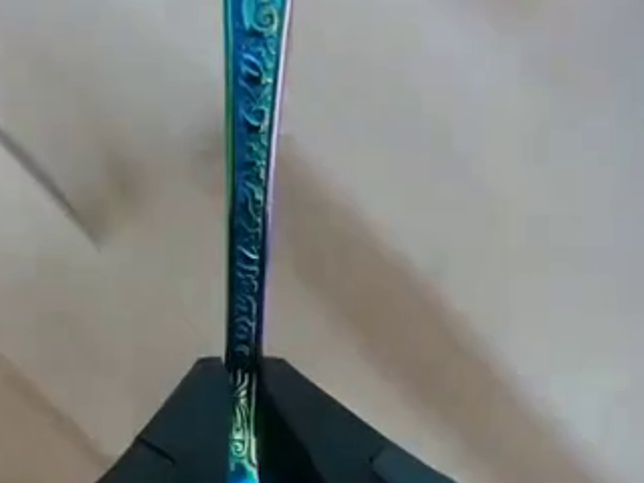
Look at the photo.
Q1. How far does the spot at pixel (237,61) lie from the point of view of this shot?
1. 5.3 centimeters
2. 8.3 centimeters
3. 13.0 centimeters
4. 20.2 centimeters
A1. 2. 8.3 centimeters

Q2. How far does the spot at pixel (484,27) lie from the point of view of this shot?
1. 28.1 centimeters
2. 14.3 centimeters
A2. 2. 14.3 centimeters

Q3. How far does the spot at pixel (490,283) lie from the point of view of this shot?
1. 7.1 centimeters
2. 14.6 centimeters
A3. 2. 14.6 centimeters

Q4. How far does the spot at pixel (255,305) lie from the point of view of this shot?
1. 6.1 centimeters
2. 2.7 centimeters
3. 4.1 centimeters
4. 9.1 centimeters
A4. 4. 9.1 centimeters

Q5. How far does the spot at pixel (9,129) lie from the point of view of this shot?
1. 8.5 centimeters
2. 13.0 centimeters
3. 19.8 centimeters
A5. 2. 13.0 centimeters

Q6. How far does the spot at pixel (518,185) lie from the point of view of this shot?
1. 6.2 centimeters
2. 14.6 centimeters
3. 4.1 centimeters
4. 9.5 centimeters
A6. 2. 14.6 centimeters

